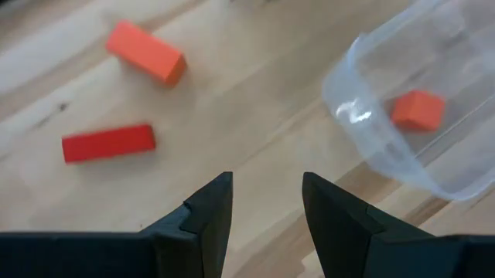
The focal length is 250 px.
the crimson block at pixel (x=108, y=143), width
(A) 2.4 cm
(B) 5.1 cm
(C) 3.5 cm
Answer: A
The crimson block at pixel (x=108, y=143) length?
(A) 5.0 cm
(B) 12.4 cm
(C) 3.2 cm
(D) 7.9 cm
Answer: D
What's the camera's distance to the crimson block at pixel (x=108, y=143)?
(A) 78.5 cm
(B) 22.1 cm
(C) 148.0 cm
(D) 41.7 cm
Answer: B
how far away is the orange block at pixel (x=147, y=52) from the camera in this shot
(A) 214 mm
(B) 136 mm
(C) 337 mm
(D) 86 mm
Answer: A
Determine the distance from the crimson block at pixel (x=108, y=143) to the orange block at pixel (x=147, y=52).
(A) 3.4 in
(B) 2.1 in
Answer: A
